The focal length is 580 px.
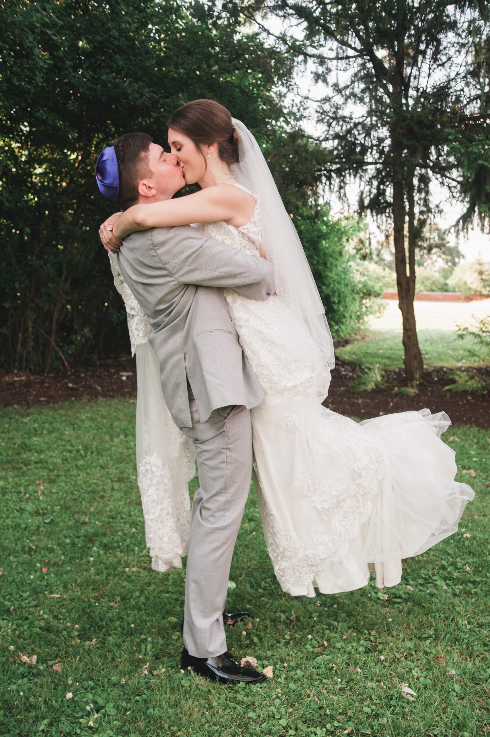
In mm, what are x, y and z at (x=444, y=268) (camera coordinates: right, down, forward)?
(7867, -3951, 22688)

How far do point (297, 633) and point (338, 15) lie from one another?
5.94 meters

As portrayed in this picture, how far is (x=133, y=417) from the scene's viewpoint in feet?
21.6

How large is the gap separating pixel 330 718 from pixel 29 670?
1.34 meters

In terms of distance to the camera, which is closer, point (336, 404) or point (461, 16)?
point (461, 16)

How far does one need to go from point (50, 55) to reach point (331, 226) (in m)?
5.54

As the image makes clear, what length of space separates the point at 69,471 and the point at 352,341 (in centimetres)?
843

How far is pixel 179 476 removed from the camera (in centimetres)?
284

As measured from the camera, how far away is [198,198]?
2205 mm

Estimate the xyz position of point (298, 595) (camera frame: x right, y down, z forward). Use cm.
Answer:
(25, 104, 265)

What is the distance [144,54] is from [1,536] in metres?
5.41

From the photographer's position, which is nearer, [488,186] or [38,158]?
[488,186]

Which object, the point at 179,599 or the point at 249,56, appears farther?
the point at 249,56

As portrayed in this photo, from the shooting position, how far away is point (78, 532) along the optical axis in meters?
3.97

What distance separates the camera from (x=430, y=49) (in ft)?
20.4

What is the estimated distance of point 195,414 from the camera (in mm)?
2352

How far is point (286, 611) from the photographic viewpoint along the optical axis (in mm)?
3041

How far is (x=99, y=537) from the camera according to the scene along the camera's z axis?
390cm

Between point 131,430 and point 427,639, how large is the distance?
399cm

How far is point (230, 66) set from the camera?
264 inches

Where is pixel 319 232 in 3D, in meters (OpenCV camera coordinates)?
(1.30, -2.38, 10.09)

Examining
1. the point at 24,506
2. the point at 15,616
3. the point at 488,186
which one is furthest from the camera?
the point at 488,186

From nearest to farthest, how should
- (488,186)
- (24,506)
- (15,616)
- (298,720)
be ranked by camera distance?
1. (298,720)
2. (15,616)
3. (24,506)
4. (488,186)
